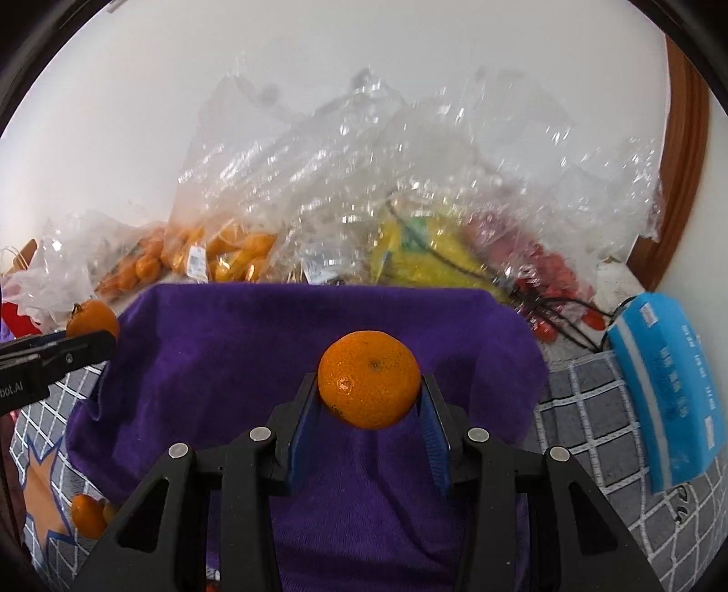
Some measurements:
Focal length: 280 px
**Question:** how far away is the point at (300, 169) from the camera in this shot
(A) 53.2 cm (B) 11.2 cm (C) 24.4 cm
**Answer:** C

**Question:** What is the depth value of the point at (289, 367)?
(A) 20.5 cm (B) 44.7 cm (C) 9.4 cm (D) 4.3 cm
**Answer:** A

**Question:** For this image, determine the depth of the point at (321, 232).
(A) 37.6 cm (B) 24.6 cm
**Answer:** B

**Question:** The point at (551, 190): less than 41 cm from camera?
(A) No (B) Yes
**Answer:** B

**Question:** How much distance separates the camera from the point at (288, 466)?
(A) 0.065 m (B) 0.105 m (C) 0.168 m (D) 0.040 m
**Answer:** A

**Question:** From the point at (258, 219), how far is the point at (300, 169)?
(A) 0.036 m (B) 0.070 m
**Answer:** B

